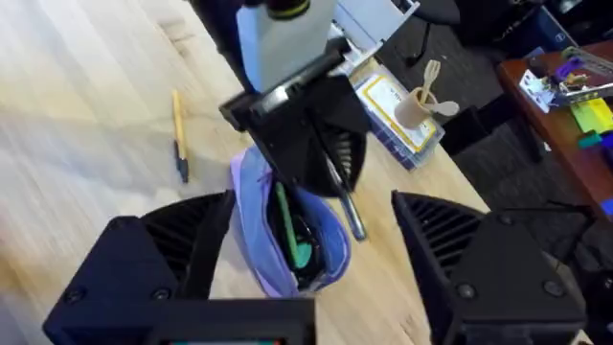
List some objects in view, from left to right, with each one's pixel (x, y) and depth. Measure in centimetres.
yellow pen: [180, 149]; 48.4 cm
purple pencil case: [252, 176]; 45.1 cm
beige cup: [410, 112]; 65.0 cm
clear plastic box: [411, 148]; 65.9 cm
wooden fork: [432, 69]; 63.9 cm
wooden spoon: [447, 108]; 61.2 cm

